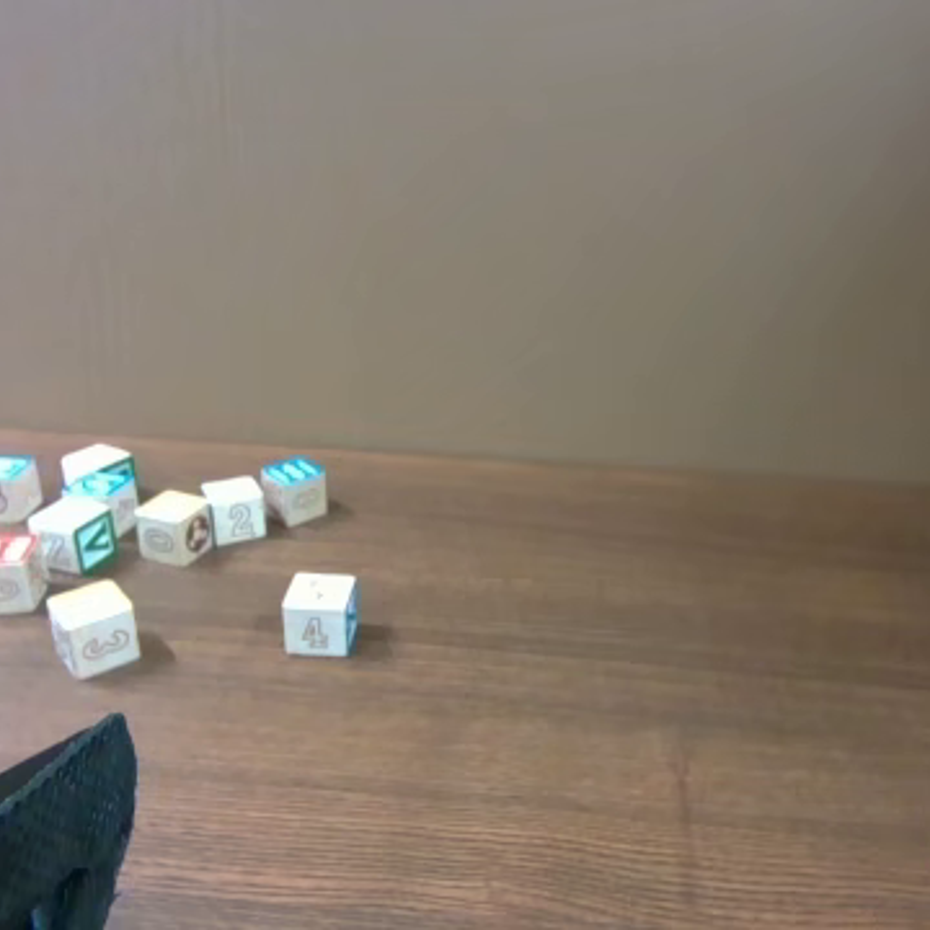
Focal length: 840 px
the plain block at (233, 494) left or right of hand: Left.
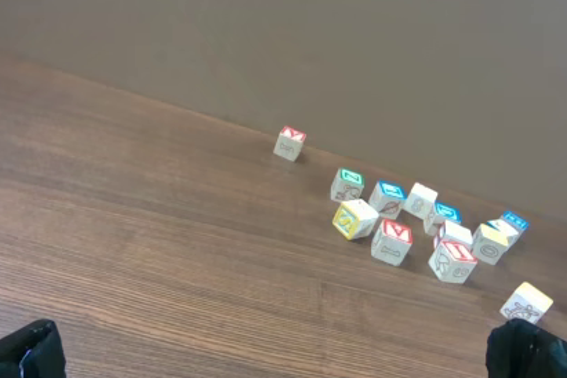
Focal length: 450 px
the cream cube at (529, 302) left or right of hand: Right.
